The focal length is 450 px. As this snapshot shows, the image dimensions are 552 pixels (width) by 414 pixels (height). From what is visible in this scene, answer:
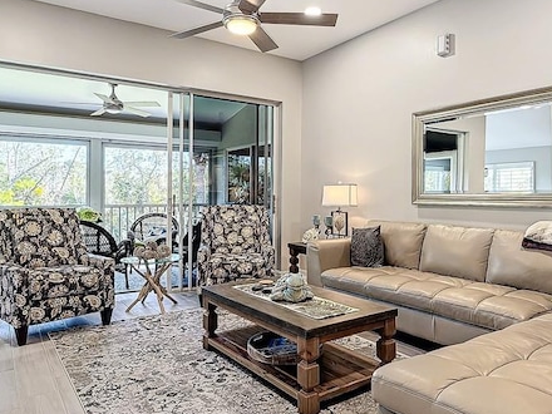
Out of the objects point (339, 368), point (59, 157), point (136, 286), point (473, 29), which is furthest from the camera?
point (59, 157)

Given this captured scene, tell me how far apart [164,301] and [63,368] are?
1813 mm

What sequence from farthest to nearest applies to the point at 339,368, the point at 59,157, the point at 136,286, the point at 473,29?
the point at 59,157, the point at 136,286, the point at 473,29, the point at 339,368

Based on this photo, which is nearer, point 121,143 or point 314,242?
point 314,242

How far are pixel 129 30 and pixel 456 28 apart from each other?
329cm

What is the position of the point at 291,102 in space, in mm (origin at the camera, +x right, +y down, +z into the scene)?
(215, -1415, 5940)

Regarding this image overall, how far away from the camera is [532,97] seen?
3.41 m

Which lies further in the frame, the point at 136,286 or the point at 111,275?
the point at 136,286

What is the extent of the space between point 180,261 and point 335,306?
293 cm

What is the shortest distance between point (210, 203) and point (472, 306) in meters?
3.43

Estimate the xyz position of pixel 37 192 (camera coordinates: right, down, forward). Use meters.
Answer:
(-4.00, -0.25, 7.62)

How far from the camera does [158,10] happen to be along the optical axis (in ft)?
14.4

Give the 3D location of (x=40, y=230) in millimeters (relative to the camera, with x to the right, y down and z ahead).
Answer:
(-2066, 199, 4013)

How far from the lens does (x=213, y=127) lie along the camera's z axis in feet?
18.0

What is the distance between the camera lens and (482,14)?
375cm

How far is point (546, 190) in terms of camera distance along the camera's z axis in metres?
3.38

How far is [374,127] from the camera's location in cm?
487

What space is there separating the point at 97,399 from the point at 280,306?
1.14 meters

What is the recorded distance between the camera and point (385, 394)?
1.74 metres

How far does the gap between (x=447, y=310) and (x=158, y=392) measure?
6.20ft

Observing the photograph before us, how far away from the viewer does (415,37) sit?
4.34m

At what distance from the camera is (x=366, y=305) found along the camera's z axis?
277 cm

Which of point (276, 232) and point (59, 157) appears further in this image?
point (59, 157)
